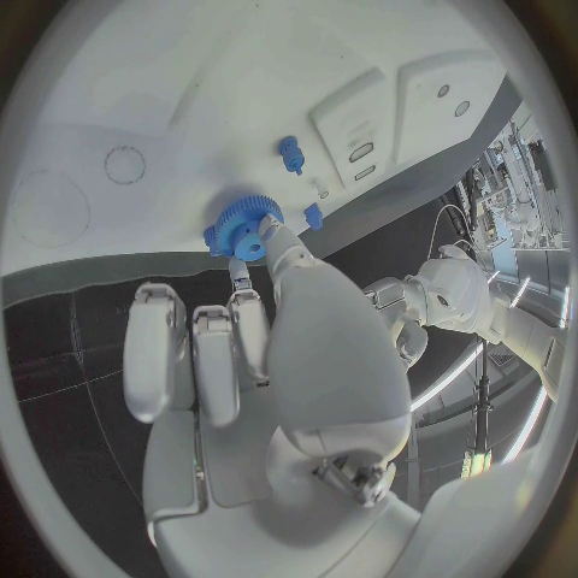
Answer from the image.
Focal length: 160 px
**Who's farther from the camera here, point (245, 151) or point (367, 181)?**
Point (367, 181)

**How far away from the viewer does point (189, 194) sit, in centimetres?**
9.8 cm

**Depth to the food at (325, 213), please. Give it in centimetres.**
The camera can't see the food from here.

